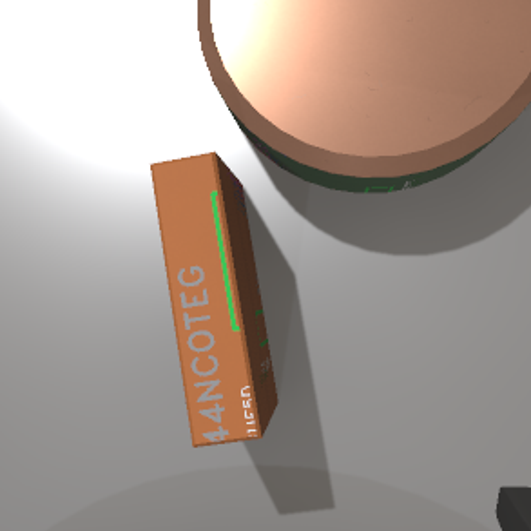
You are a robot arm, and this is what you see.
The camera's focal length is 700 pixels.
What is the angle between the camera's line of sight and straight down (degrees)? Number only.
6
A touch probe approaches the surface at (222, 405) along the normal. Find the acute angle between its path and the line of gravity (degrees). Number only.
0
